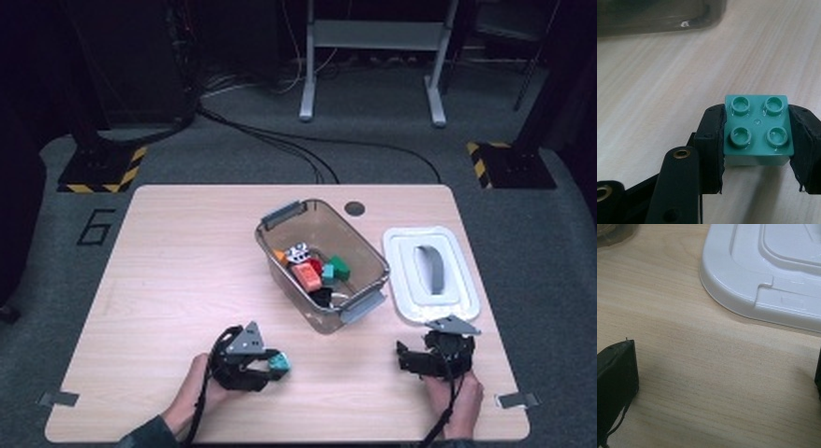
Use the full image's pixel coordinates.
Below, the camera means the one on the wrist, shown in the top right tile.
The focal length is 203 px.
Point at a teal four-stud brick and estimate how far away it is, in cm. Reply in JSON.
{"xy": [757, 130], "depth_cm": 8.9}
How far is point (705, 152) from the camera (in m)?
0.073
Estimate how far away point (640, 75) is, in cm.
14.1
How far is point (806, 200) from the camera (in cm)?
10.9
